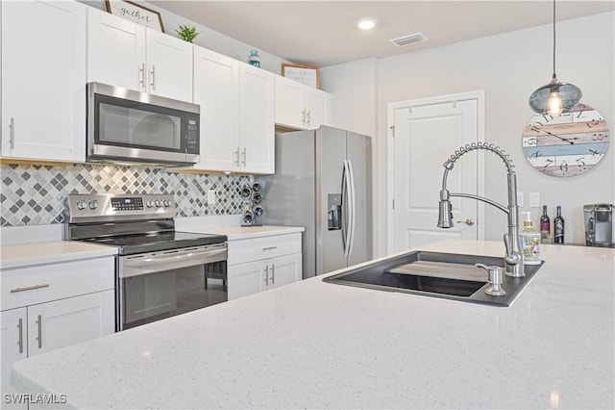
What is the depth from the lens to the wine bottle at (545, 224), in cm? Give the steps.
Edges: (544, 205), (545, 242)
Actual span across the view ≈ 29.7 cm
Apparent span = sqrt((545 - 544)^2 + (242 - 205)^2) = 37 px
Focal length ≈ 420 px
Depth = focal length * actual span / apparent span = 420 * 29.7 / 37 = 337.1 cm
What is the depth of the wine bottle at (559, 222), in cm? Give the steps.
Edges: (559, 205), (558, 243)
Actual span across the view ≈ 29.4 cm
Apparent span = sqrt((559 - 558)^2 + (243 - 205)^2) = 38 px
Depth = focal length * actual span / apparent span = 420 * 29.4 / 38 = 324.9 cm
